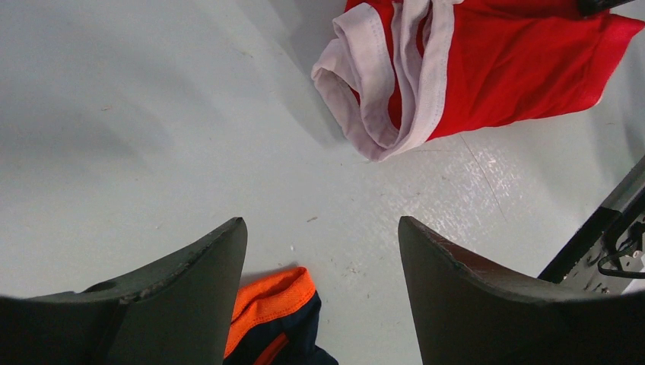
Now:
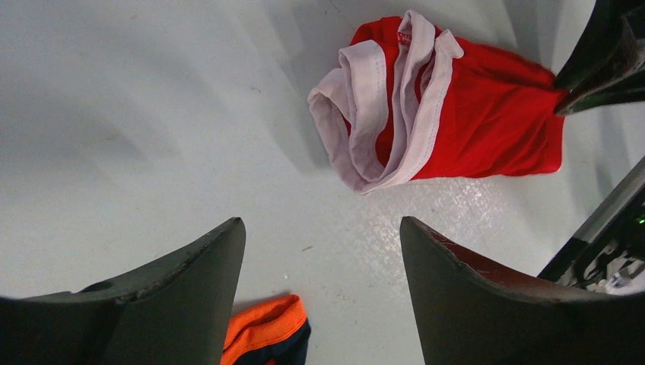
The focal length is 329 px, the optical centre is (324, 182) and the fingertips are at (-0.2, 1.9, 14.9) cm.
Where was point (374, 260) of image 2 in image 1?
[384, 231]
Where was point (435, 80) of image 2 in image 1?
[436, 34]
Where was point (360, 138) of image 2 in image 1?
[371, 106]
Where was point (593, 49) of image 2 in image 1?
out of view
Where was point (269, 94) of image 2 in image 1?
[274, 76]
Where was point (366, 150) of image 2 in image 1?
[379, 117]
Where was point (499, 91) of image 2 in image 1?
[510, 30]
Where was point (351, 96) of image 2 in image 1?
[353, 66]
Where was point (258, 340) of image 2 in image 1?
[267, 312]
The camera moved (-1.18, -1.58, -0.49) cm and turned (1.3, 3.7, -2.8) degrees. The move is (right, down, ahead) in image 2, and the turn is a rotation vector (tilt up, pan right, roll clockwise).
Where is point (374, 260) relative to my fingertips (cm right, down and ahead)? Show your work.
Match in image 1: (384, 231)
Lens distortion: small
With the camera's turn undone = (384, 231) rotated by (-1.3, -3.7, 2.8) degrees = (360, 241)
Disparity in y = 241 − 260 = -19 px
Pixels from centre = 241 − 182 = 59 px
Depth = (focal length × move down − pixels from centre × move ahead) / disparity = (329 × (-1.58) − 59 × (-0.49)) / (-19) = (-519.82 − (-28.91)) / (-19) = -490.91 / (-19) = 25.8 cm
Right of the camera = (x − centre x) × depth / focal length = (374 − 324) × 25.8 / 329 = 3.9 cm
Down from the camera = (y − centre y) × depth / focal length = (260 − 182) × 25.8 / 329 = 6.1 cm
Offset = (right, down, depth) − fingertips = (3.9, 6.1, 25.8) − (-0.2, 1.9, 14.9) = (4.1, 4.2, 10.9) cm
Is that point where the fingertips would close? no
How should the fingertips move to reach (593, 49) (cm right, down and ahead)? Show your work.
Match in image 1: out of view, so can't triangulate
Estimated depth ≈ 21.6 cm
Right of the camera ≈ 17.9 cm
Down from the camera ≈ -8.9 cm
Offset = (right, down, depth) − fingertips = (17.9, -8.9, 21.6) − (-0.2, 1.9, 14.9) = (18.1, -10.8, 6.7) cm
Is that point where the fingertips would close? no
